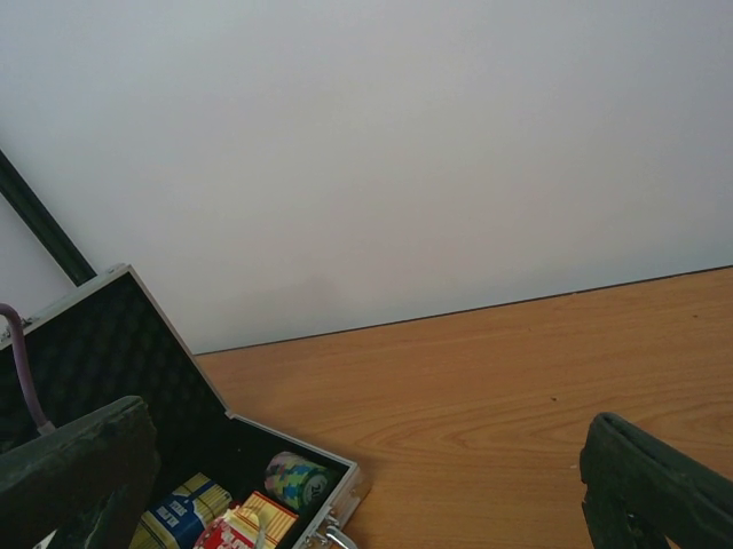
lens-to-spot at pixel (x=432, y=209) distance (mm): 527
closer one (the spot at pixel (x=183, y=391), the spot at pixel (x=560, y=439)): spot at pixel (x=560, y=439)
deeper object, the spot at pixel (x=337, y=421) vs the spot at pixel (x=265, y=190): spot at pixel (x=265, y=190)
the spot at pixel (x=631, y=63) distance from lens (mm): 394
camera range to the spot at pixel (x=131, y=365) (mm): 433
